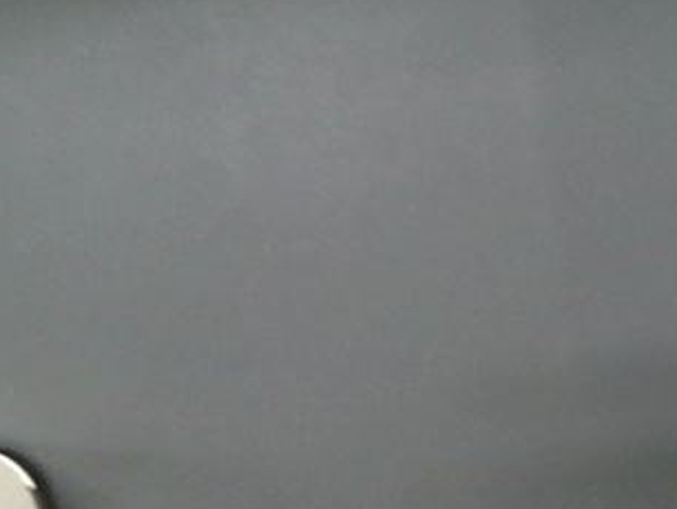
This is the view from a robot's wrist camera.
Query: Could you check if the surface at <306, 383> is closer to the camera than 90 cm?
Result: Yes
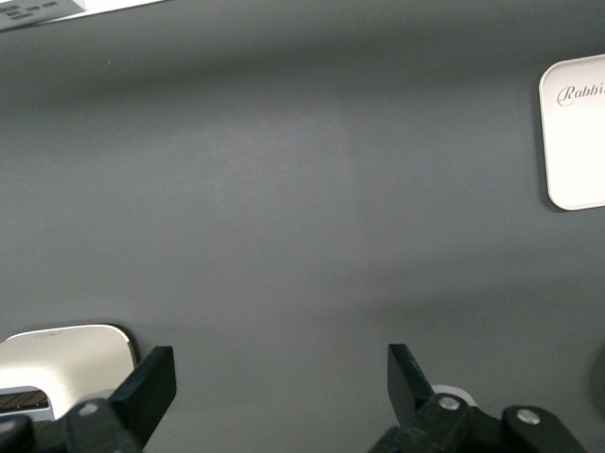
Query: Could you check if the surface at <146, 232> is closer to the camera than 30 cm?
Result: No
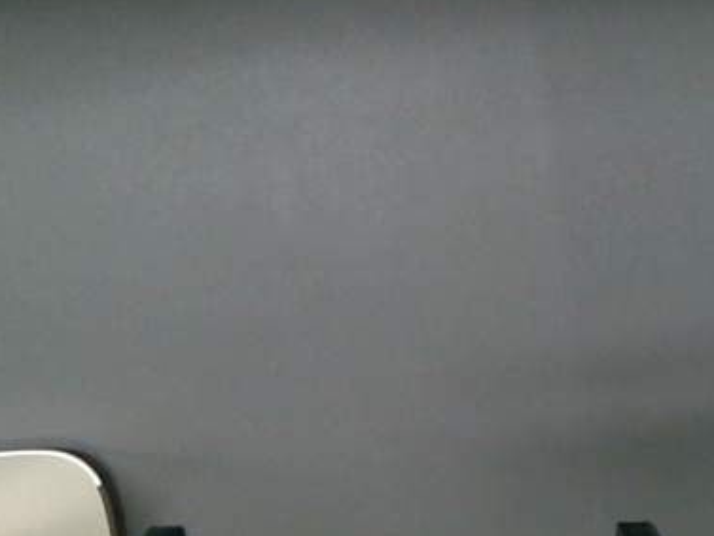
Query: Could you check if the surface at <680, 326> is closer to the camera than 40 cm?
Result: No
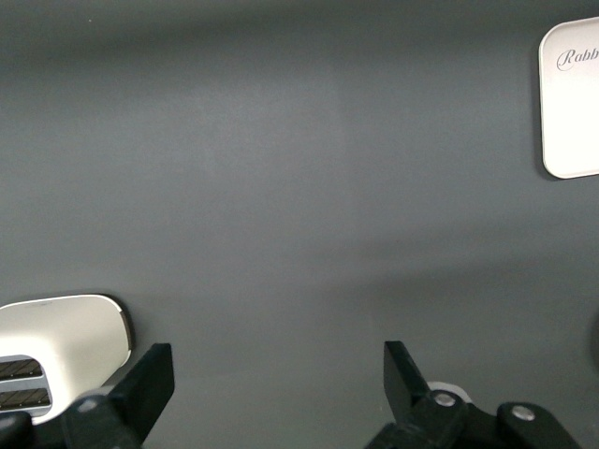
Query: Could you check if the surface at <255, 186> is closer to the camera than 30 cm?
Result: No
